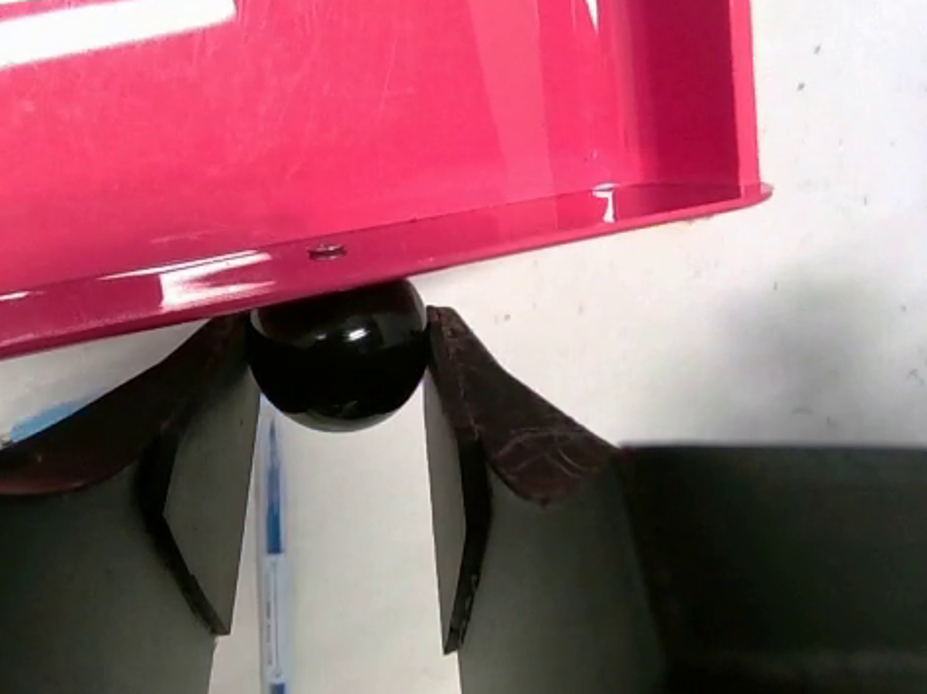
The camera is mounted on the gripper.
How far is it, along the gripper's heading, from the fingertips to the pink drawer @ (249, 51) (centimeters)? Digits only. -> 2.8
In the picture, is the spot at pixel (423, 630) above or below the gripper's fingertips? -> below
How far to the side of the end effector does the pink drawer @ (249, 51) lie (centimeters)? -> left: 1.6
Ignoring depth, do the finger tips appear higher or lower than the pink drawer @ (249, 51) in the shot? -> lower
